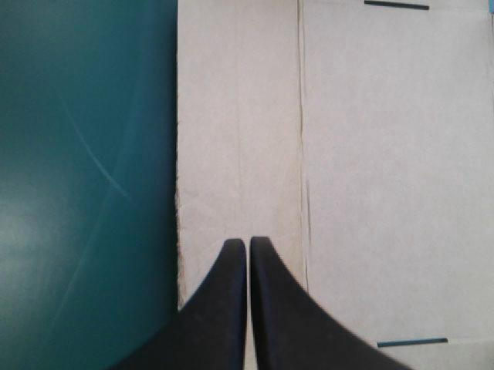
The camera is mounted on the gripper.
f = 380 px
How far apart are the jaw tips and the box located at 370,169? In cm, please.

Looks like 21.3 centimeters.

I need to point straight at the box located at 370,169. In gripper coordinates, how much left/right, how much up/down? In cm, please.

The sideways and vertical offset from the gripper's axis to the box located at 370,169 is 10.1 centimeters to the right and 3.9 centimeters down.

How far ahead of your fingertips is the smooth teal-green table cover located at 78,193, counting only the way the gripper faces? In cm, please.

14.2 centimeters or so.

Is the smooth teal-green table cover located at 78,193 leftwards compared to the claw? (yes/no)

yes

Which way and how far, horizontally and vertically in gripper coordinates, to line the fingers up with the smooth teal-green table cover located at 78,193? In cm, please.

Move the gripper 11.5 centimeters to the left and 4.0 centimeters down.

